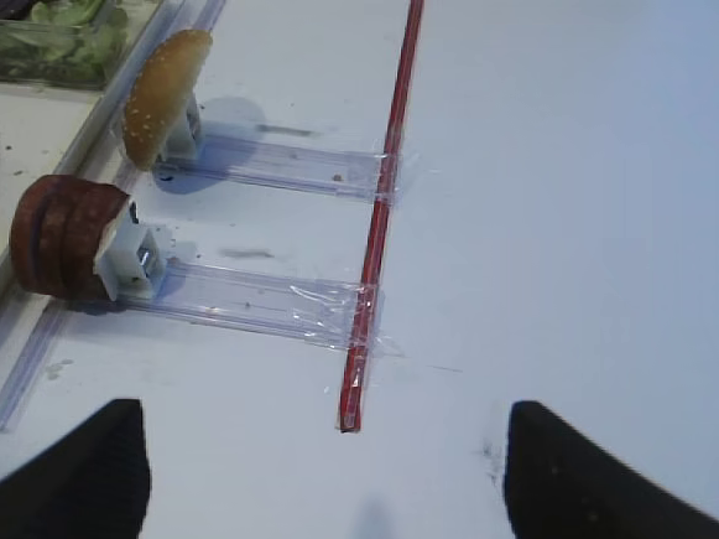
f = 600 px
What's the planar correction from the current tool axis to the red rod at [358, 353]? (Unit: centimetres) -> Right by 1.8 cm, down by 8.2 cm
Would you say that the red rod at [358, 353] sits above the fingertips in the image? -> Yes
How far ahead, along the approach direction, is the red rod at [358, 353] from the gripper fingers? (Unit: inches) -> 7.4 in
